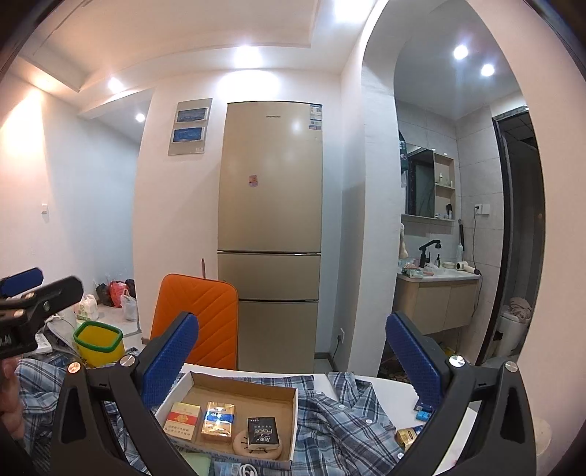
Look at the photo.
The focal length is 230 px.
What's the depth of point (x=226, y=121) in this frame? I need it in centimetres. ~101.0 centimetres.
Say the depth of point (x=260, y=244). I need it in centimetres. ~108.3 centimetres.
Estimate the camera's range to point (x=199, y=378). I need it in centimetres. ~39.9 centimetres.
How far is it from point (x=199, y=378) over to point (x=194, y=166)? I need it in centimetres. ~151.4 centimetres.
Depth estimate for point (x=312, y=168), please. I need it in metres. ~1.069 metres.
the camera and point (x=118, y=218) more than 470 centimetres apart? No.
